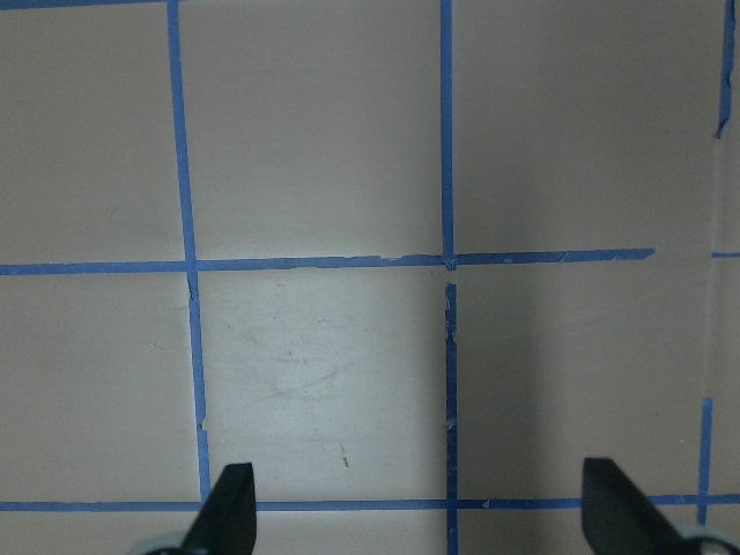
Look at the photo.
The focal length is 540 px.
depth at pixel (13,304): 512 mm
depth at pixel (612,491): 126 mm
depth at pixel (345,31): 473 mm
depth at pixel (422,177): 487 mm
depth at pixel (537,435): 514 mm
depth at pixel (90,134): 490 mm
